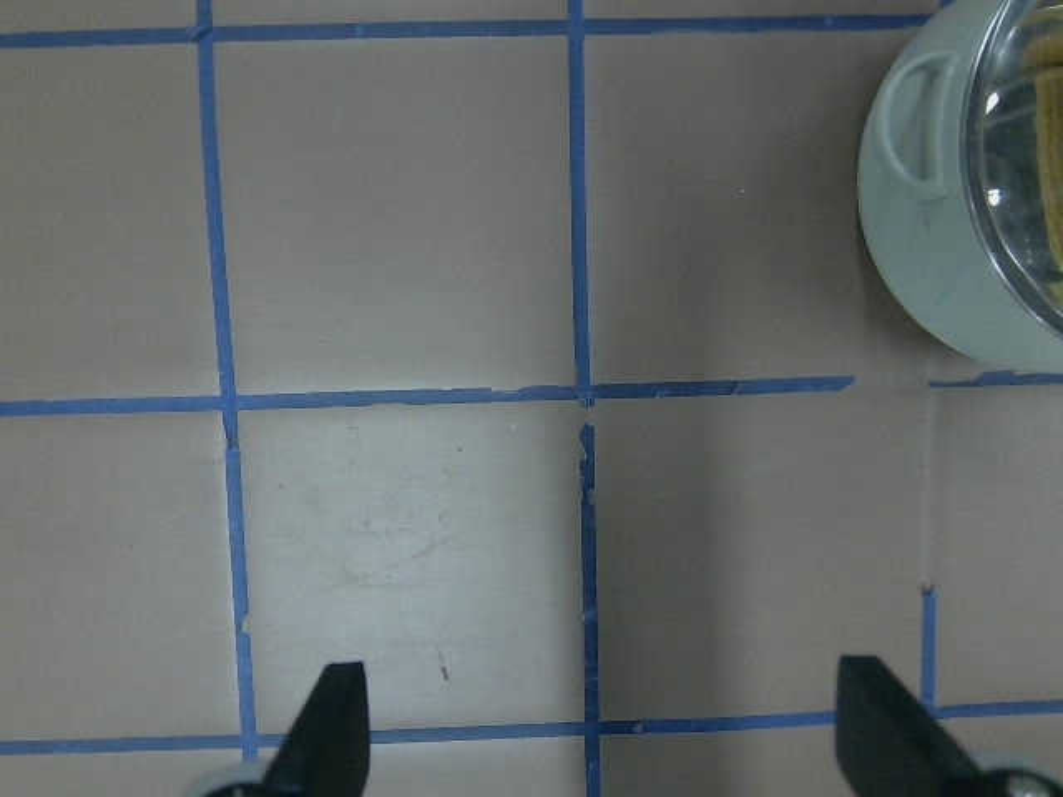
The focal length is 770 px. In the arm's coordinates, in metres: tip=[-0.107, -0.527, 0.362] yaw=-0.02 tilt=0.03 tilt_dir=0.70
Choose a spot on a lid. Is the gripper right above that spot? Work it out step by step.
Lid: at (1017, 98)
Going straight down, the gripper lands at: (542, 440)
Gap right in the image ≈ 0.231 m
Gap up in the image ≈ 0.186 m
Image right, in the arm's axes = (cos(yaw), sin(yaw)) = (cos(-0.02), sin(-0.02)) = (1.000, -0.020)
Image up, in the arm's axes = (-sin(yaw), cos(yaw)) = (0.020, 1.000)
Move = gap right · image right + gap up · image up = 0.231 · (1.000, -0.020) + 0.186 · (0.020, 1.000) = (0.235, 0.181) m
New position = tip + move = (-0.107, -0.527) + (0.235, 0.181) = (0.128, -0.346) m
Distance to move = √(0.235² + 0.181²) = 0.297 m
Lined up (within 0.02 m)? 0.297 ≥ 0.02, so no
